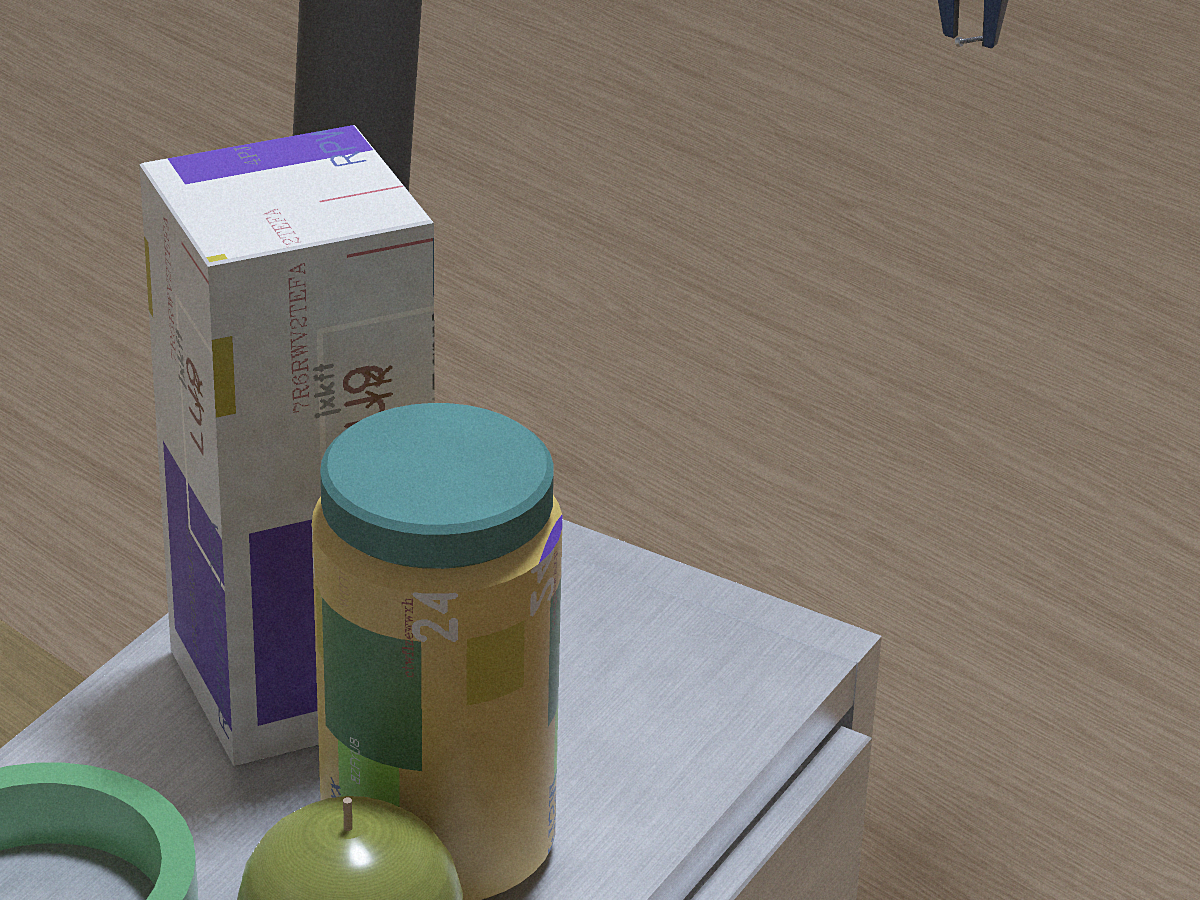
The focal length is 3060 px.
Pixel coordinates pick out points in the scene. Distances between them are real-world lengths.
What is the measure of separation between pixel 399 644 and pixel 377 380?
0.095 meters

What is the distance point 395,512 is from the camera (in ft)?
2.785

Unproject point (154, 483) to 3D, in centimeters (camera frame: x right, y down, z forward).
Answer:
(-53.8, 4.0, 369.6)

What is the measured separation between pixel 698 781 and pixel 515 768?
0.318ft

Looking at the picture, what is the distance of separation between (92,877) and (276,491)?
0.428ft

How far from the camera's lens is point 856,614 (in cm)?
351.0

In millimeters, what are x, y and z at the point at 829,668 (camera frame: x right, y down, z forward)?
(77, 73, 1027)

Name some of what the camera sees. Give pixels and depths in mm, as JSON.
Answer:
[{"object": "box", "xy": [263, 392], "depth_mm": 904}]

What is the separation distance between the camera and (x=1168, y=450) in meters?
3.814

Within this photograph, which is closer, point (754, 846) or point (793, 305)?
point (754, 846)

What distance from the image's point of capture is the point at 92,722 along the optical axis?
99.3 cm

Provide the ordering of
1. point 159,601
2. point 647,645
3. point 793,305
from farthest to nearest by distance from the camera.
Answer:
point 793,305 → point 159,601 → point 647,645

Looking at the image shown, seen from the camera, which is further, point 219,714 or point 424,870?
point 219,714

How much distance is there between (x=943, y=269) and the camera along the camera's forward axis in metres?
4.177

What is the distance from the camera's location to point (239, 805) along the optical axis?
0.960 metres

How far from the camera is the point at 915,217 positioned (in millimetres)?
4297

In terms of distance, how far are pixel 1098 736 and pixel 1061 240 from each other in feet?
3.621

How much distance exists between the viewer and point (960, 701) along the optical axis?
11.089ft
